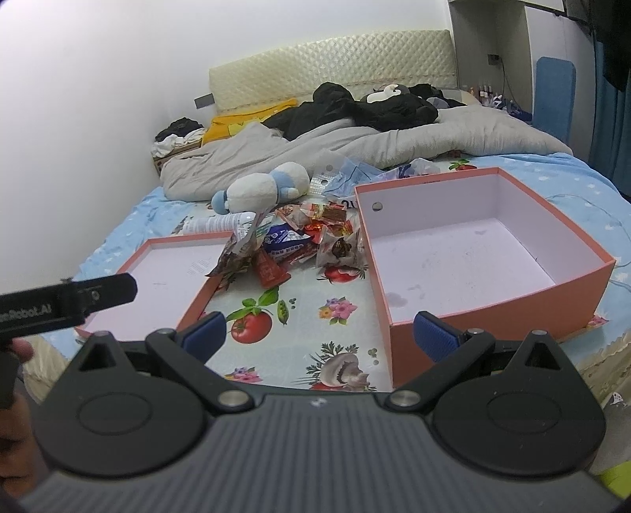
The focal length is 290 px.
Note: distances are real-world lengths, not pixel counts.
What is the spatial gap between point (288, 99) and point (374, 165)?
54.95 inches

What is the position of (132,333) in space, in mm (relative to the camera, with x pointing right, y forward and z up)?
(-364, 465, -169)

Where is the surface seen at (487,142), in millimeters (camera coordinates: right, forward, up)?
(540, 796, 335)

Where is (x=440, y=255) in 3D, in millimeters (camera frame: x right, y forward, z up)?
(214, 494, -17)

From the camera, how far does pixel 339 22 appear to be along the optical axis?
165.4 centimetres

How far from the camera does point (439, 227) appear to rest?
564mm

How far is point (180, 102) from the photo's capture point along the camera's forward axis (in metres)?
2.018

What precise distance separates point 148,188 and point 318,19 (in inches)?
67.94

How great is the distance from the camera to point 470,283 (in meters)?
0.422

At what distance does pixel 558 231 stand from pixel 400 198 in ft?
0.984

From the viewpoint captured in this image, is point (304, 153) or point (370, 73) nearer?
point (304, 153)

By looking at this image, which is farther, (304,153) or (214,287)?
(304,153)

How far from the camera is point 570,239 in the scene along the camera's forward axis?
0.307 meters

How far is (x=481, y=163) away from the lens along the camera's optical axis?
0.777 metres

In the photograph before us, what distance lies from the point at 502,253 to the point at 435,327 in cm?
45.3

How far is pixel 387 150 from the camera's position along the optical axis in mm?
845

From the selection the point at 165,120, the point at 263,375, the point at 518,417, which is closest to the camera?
the point at 518,417

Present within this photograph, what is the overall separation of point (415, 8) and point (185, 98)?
76.27 inches

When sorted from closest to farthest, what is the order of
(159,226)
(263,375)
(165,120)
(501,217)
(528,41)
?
1. (263,375)
2. (501,217)
3. (159,226)
4. (528,41)
5. (165,120)

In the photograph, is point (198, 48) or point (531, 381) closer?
point (531, 381)

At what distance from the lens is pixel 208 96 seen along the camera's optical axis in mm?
1998

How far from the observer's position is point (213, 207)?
2.410ft

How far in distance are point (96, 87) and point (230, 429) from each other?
204.2 centimetres
